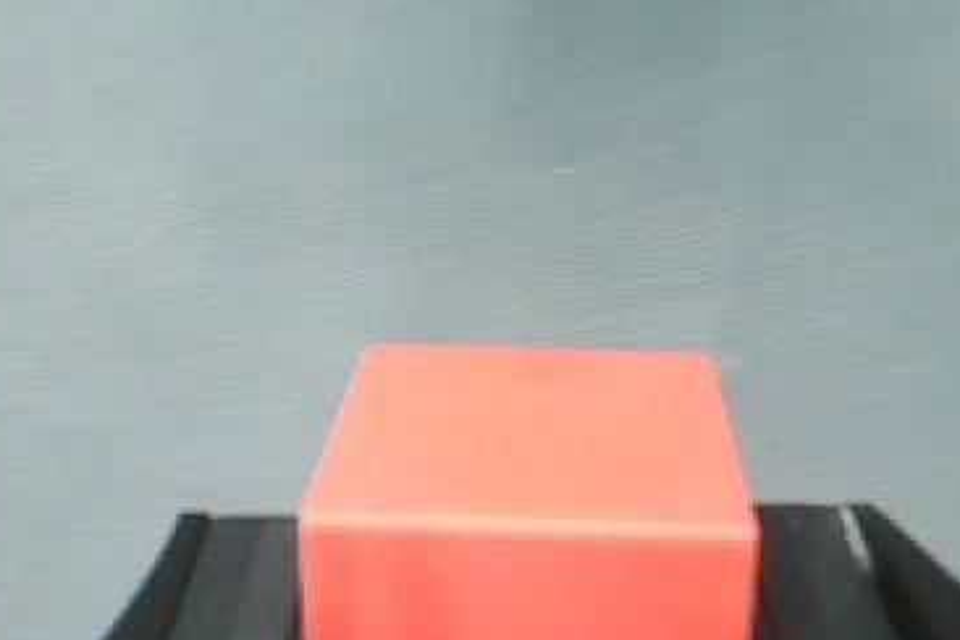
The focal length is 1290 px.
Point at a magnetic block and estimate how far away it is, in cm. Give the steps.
Pixel: (531, 518)
Edges: (305, 614), (751, 624)
Size in the image = sqrt((751 - 305)**2 + (624 - 614)**2) = 446 px
Actual size ~ 3.4 cm
Distance from the camera = focal length * actual size / size in the image = 1290 * 3.4 / 446 = 9.8 cm
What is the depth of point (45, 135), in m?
0.251
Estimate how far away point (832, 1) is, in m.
0.225
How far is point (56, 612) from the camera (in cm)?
26.2
